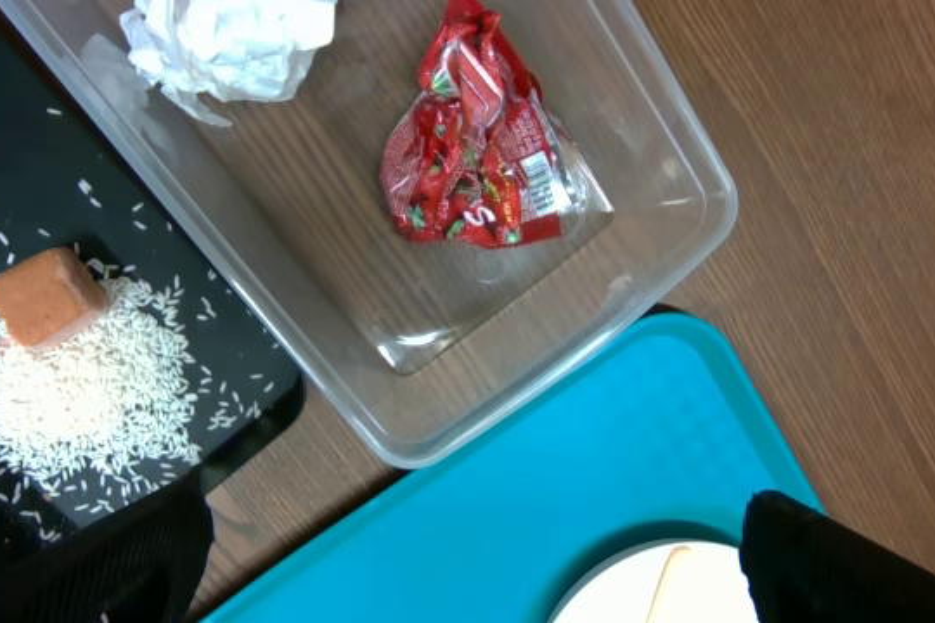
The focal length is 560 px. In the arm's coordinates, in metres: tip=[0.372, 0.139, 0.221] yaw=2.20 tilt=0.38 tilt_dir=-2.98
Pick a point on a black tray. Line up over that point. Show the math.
Black tray: pixel (12, 154)
Going straight down, the gripper lands at: (404, 327)
Gap right in the picture ≈ -0.190 m
Gap up in the picture ≈ 0.089 m
Picture right, in the arm's axes = (cos(yaw), sin(yaw)) = (cos(2.20), sin(2.20)) = (-0.589, 0.808)
Picture up, in the arm's axes = (-sin(yaw), cos(yaw)) = (-0.808, -0.589)
Move = gap right × picture right + gap up × picture up = -0.190 × (-0.589, 0.808) + 0.089 × (-0.808, -0.589) = (0.040, -0.206) m
Target = tip + move = (0.372, 0.139) + (0.040, -0.206) = (0.412, -0.067) m
Distance to move = √(0.040² + (-0.206)²) = 0.210 m
Lined up to begin with (within 0.02 m)? 0.210 ≥ 0.02, so no
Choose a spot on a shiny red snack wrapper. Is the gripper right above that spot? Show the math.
Shiny red snack wrapper: pixel (473, 175)
Going straight down, the gripper lands at: (404, 327)
Gap right in the picture ≈ 0.034 m
Gap up in the picture ≈ 0.082 m
Picture right, in the arm's axes = (cos(yaw), sin(yaw)) = (cos(2.20), sin(2.20)) = (-0.589, 0.808)
Picture up, in the arm's axes = (-sin(yaw), cos(yaw)) = (-0.808, -0.589)
Move = gap right × picture right + gap up × picture up = 0.034 × (-0.589, 0.808) + 0.082 × (-0.808, -0.589) = (-0.086, -0.021) m
Target = tip + move = (0.372, 0.139) + (-0.086, -0.021) = (0.286, 0.118) m
Distance to move = √((-0.086)² + (-0.021)²) = 0.089 m
Lined up (within 0.02 m)? 0.089 ≥ 0.02, so no
